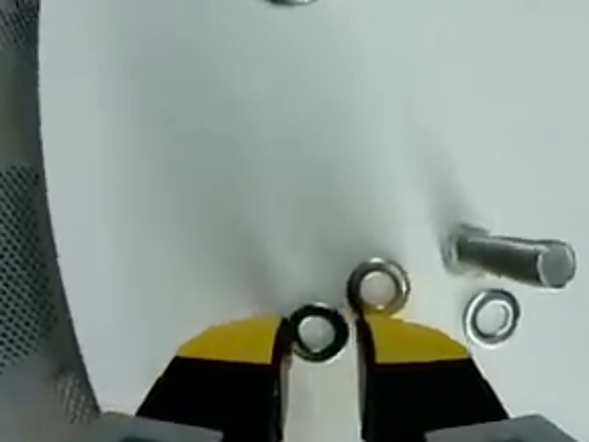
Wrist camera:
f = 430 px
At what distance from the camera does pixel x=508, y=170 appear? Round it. 13 centimeters or so.
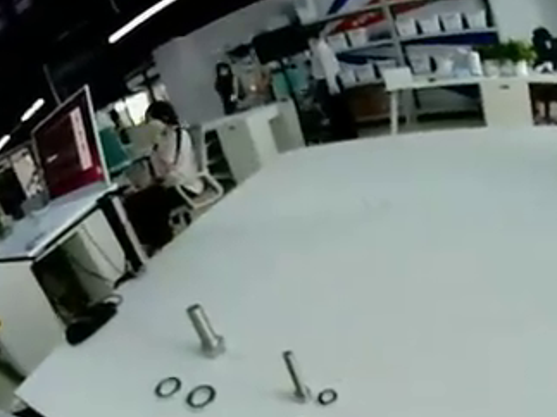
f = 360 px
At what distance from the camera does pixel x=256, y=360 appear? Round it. 38 centimeters or so.
